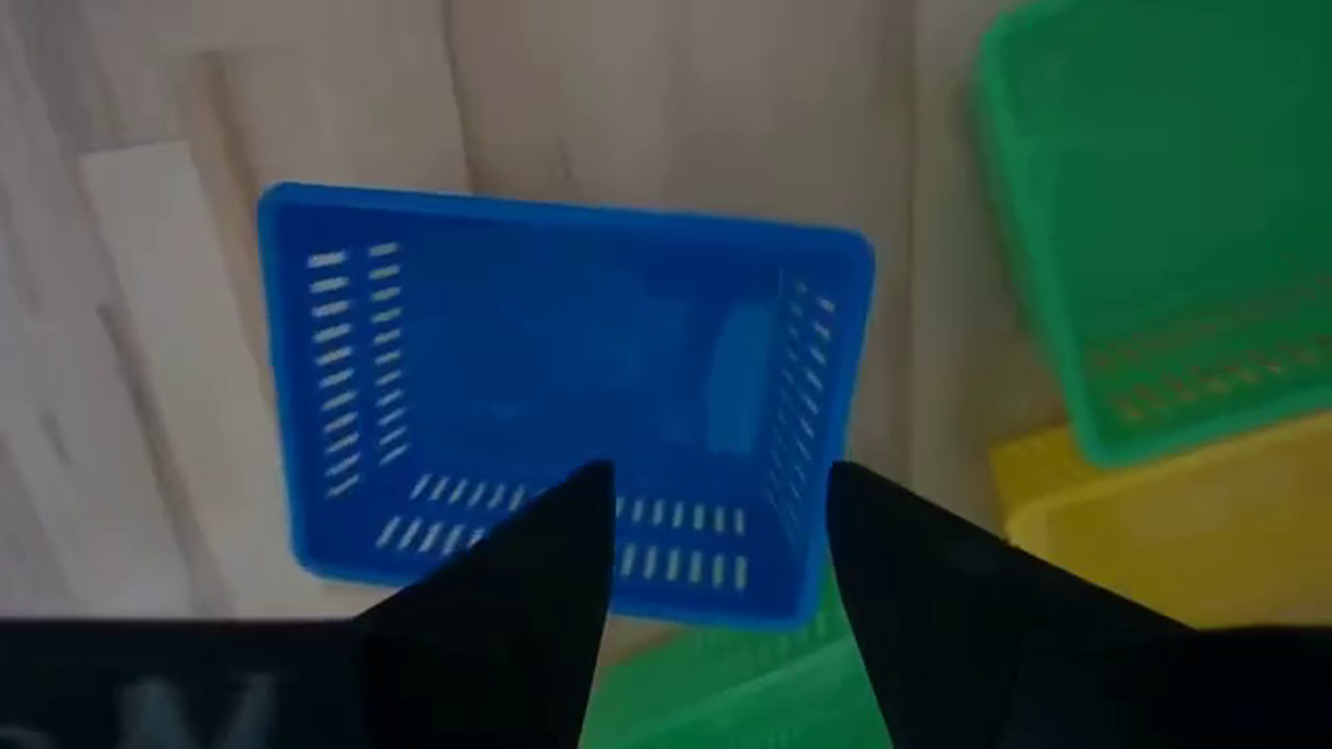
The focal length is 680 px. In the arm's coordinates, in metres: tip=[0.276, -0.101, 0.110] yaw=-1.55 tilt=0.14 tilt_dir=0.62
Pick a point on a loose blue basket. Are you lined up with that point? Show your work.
Loose blue basket: pixel (552, 375)
Where the gripper would land: (730, 358)
Gap right in the image ~ -0.059 m
Gap up in the image ~ -0.007 m
Image right, in the arm's axes = (cos(yaw), sin(yaw)) = (cos(-1.55), sin(-1.55)) = (0.021, -1.000)
Image up, in the arm's axes = (-sin(yaw), cos(yaw)) = (1.000, 0.021)
Move = gap right * image right + gap up * image up = -0.059 * (0.021, -1.000) + (-0.007) * (1.000, 0.021) = (-0.008, 0.059) m
Goal = tip + move = (0.276, -0.101) + (-0.008, 0.059) = (0.268, -0.042) m
Distance to move = sqrt((-0.008)**2 + 0.059**2) = 0.060 m
Lined up (within 0.02 m)? 0.060 >= 0.02, so no
